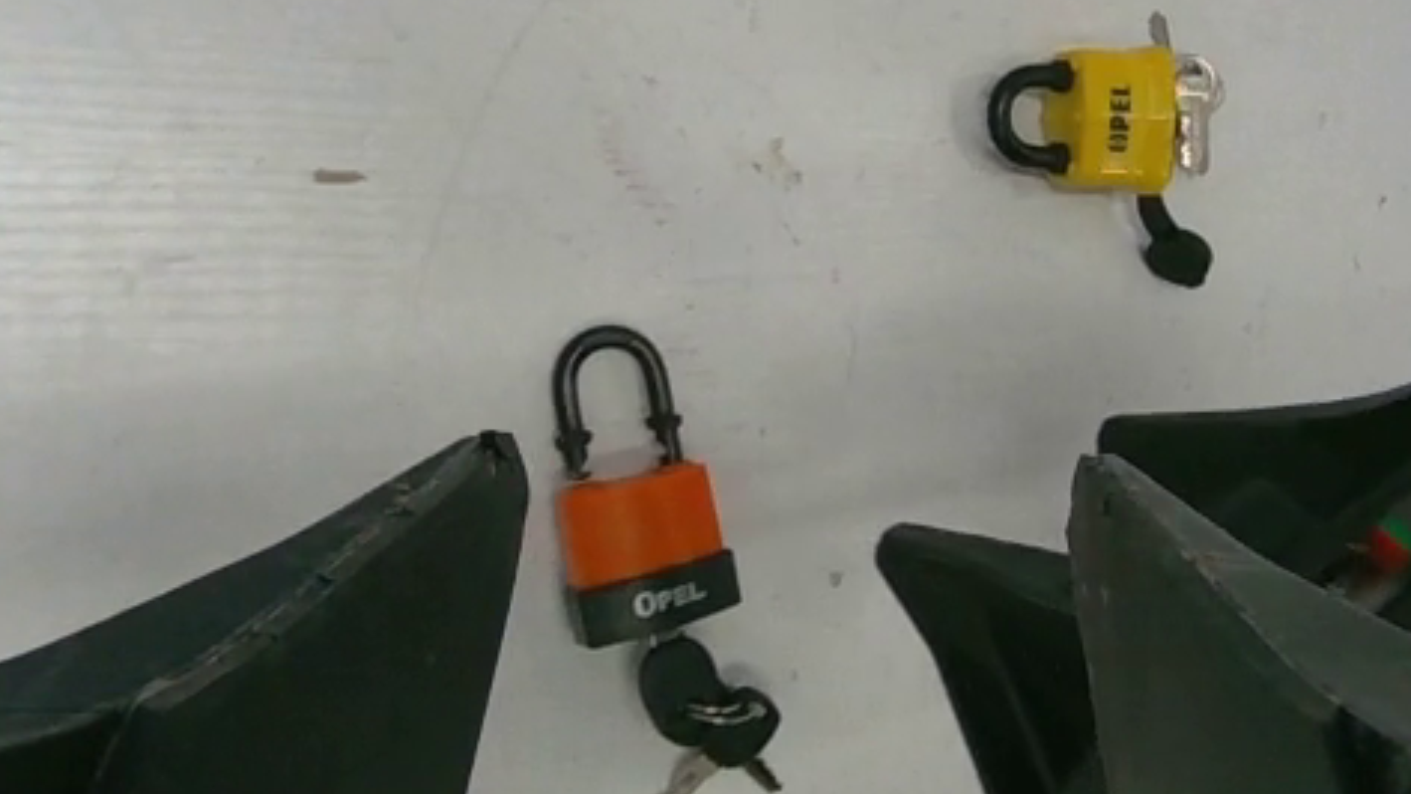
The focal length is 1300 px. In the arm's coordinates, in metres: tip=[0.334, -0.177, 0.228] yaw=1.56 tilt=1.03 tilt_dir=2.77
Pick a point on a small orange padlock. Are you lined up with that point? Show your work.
Small orange padlock: at (642, 550)
Spot straight below the gripper: (408, 420)
Error right in the picture ≈ 0.057 m
Error up in the picture ≈ -0.034 m
Picture right, in the arm's axes = (cos(yaw), sin(yaw)) = (cos(1.56), sin(1.56)) = (0.011, 1.000)
Picture up, in the arm's axes = (-sin(yaw), cos(yaw)) = (-1.000, 0.011)
Move = error right × picture right + error up × picture up = 0.057 × (0.011, 1.000) + (-0.034) × (-1.000, 0.011) = (0.035, 0.057) m
Target = tip + move = (0.334, -0.177) + (0.035, 0.057) = (0.369, -0.120) m
Length of the move = √(0.035² + 0.057²) = 0.067 m
Lined up (within 0.02 m)? 0.067 ≥ 0.02, so no
